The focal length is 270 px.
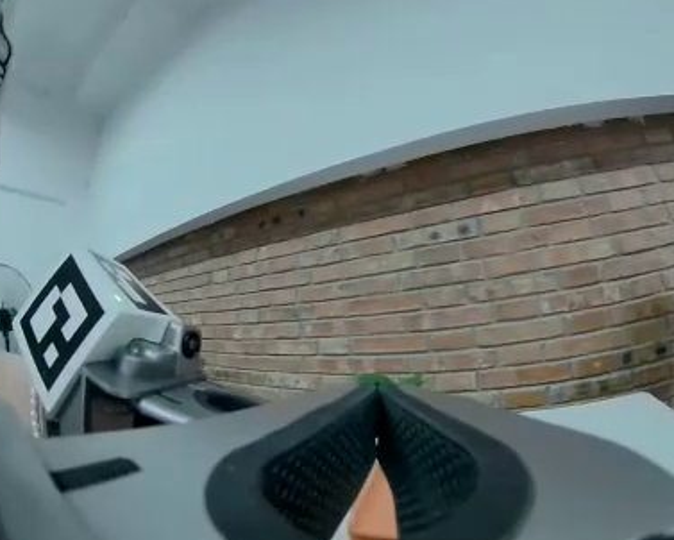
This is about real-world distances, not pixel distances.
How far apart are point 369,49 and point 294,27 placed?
17.52 inches

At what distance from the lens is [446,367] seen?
67.5cm

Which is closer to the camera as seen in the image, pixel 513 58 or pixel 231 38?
pixel 513 58

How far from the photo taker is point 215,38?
3.848 feet

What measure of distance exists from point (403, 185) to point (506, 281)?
0.409 meters

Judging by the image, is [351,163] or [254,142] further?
[254,142]

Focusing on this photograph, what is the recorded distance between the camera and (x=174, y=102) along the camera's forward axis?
1276 mm

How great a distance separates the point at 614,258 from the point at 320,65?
1081 mm

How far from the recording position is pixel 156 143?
51.68 inches

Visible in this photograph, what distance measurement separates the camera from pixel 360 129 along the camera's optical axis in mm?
708

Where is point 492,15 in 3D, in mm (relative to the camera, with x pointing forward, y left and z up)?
(517, -432, 758)

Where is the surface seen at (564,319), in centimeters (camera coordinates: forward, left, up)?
(53.0, -56.0, -13.4)

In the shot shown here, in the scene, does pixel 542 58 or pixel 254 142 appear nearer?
pixel 542 58

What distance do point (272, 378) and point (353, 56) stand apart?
45.41 inches

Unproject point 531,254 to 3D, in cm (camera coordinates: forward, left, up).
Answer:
(58.0, -49.6, 3.4)

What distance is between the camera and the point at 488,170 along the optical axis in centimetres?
64.3

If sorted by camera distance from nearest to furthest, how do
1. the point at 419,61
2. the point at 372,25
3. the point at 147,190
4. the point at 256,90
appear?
the point at 419,61 < the point at 372,25 < the point at 256,90 < the point at 147,190

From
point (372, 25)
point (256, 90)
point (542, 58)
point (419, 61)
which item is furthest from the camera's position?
point (256, 90)

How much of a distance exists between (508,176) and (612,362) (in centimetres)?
57.2

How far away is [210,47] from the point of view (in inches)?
46.63

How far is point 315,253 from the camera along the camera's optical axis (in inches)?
35.88

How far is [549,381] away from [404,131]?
2.499 ft

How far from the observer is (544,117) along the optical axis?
48.3cm
